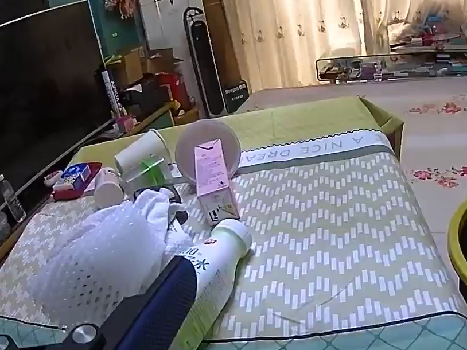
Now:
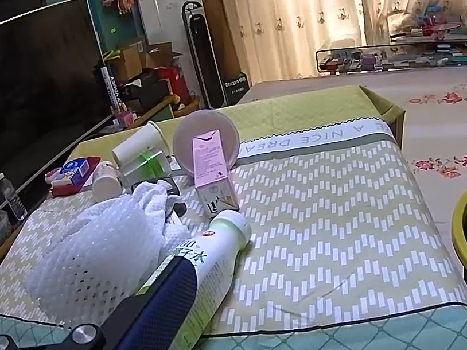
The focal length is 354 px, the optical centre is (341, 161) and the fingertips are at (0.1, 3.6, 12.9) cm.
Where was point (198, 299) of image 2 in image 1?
[200, 303]
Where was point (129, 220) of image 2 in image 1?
[132, 227]
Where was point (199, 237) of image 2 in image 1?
[201, 245]
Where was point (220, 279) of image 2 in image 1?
[221, 286]
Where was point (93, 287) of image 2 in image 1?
[95, 291]
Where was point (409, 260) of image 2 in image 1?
[405, 270]
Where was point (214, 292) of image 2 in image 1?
[215, 299]
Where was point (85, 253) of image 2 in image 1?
[89, 259]
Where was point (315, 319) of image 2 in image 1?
[313, 326]
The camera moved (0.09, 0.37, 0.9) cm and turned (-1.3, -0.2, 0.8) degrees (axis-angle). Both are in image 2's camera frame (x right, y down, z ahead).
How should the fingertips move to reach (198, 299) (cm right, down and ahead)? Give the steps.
Match in image 1: (200, 303)
Lens distortion: too large to triangulate
Depth ≈ 24.4 cm
Right of the camera ≈ -11.1 cm
Down from the camera ≈ 10.7 cm
From the fingertips = (right, down, depth) - fingertips = (-11.1, 10.7, 24.4) - (0.1, 3.6, 12.9) = (-11.2, 7.1, 11.5) cm
Would closing now pinch that exact spot? no
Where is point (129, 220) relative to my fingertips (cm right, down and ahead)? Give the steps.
Match in image 1: (132, 227)
Lens distortion: too large to triangulate
Depth ≈ 27.0 cm
Right of the camera ≈ -18.8 cm
Down from the camera ≈ 5.2 cm
From the fingertips = (right, down, depth) - fingertips = (-18.8, 5.2, 27.0) - (0.1, 3.6, 12.9) = (-18.9, 1.6, 14.1) cm
Would closing now pinch that exact spot? no
